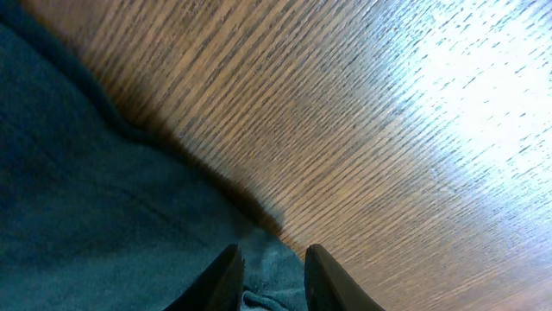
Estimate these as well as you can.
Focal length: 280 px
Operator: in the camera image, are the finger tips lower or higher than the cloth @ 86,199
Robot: Lower.
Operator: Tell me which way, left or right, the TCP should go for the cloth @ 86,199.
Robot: Left.
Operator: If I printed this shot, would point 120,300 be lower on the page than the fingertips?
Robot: Yes.
